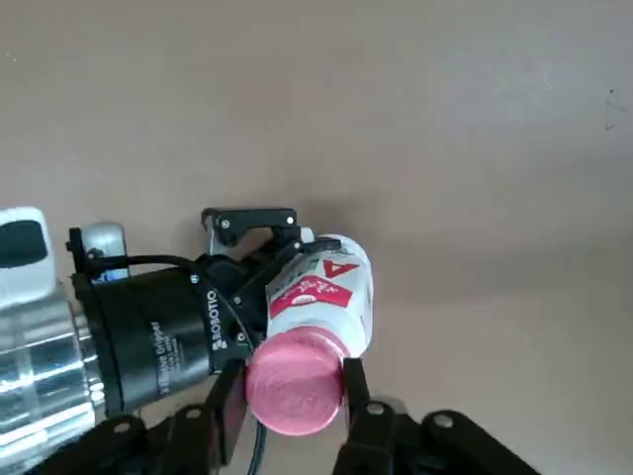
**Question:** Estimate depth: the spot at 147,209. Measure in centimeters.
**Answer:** 36.2 cm.

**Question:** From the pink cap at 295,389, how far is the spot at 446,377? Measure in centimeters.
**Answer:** 26.4 cm.

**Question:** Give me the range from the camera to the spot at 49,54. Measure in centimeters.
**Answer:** 34.6 cm.

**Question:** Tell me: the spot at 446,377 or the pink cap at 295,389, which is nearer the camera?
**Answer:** The pink cap at 295,389.

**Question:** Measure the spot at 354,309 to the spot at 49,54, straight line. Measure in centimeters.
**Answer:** 36.2 cm.

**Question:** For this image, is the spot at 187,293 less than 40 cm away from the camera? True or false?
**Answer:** True.

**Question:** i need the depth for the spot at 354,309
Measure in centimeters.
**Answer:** 20.8 cm.

